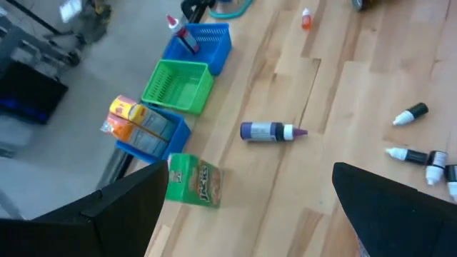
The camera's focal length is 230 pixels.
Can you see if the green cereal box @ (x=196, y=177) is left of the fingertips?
Yes

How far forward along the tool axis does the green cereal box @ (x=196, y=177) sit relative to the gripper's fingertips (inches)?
Around 8.7 inches

